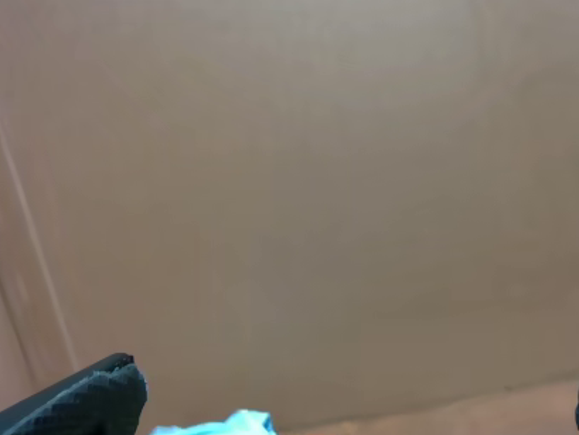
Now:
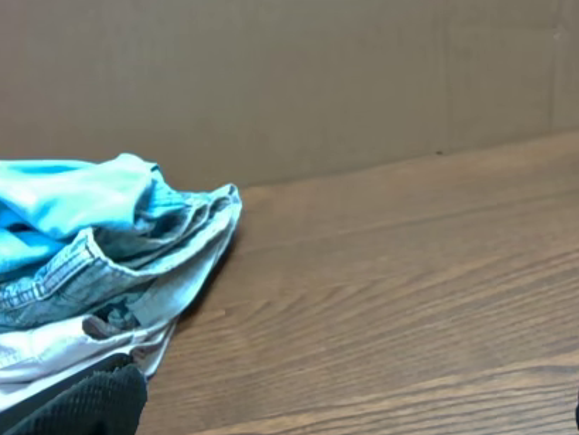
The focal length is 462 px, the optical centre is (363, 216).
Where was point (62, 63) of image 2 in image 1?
[199, 325]
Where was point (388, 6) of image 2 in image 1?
[456, 274]
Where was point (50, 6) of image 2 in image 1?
[197, 286]
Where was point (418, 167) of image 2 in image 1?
[491, 407]
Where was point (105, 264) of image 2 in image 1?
out of view
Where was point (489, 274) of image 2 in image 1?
out of view
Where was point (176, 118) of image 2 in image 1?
[281, 365]
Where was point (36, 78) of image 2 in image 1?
[178, 337]
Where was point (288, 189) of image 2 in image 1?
[374, 427]
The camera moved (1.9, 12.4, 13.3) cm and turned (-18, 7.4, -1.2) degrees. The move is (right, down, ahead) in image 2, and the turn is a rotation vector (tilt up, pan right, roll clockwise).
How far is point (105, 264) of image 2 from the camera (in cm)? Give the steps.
Match in image 1: out of view, so can't triangulate
Estimated depth: about 30.6 cm
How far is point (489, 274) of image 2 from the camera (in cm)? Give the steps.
Match in image 1: out of view, so can't triangulate
Estimated depth: about 39.7 cm
